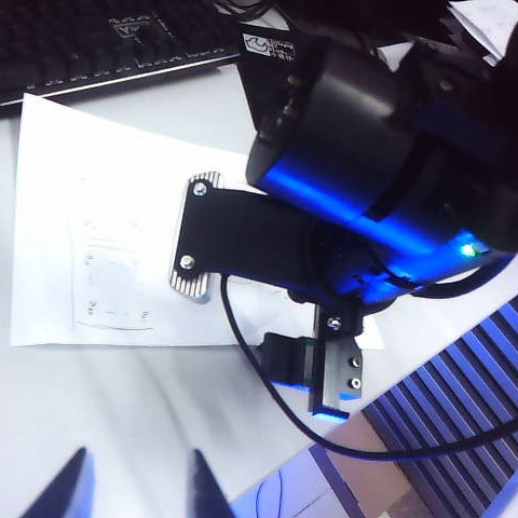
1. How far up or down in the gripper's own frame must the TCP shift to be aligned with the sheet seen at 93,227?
Down: 76 millimeters
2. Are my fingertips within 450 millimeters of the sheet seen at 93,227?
Yes
